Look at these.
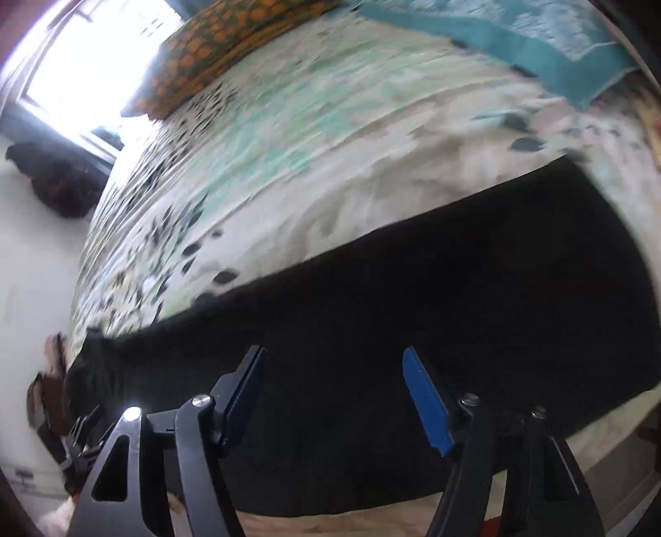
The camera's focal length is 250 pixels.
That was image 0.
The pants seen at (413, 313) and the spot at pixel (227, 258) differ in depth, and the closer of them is the pants seen at (413, 313).
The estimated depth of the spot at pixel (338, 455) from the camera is 11.6 centimetres.
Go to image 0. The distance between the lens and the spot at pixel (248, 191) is 23.8 centimetres.
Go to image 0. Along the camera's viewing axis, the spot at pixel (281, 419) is 13.8 centimetres out.
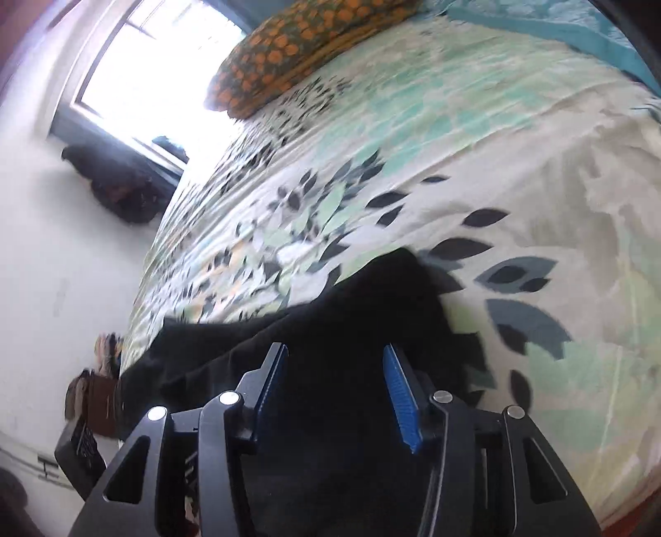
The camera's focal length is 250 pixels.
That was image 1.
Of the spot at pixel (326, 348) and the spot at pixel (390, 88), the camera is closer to the spot at pixel (326, 348).
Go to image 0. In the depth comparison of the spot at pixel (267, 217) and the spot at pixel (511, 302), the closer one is the spot at pixel (511, 302).
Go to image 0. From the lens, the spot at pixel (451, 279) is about 12.1 centimetres away.
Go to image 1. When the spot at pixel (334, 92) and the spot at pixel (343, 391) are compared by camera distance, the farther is the spot at pixel (334, 92).
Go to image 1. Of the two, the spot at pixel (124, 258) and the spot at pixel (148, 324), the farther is the spot at pixel (124, 258).
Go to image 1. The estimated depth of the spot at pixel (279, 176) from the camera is 36.9 centimetres.
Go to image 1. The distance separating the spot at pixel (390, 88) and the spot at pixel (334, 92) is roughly 21.0 centimetres.
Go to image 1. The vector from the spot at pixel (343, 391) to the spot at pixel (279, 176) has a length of 33.5 centimetres.
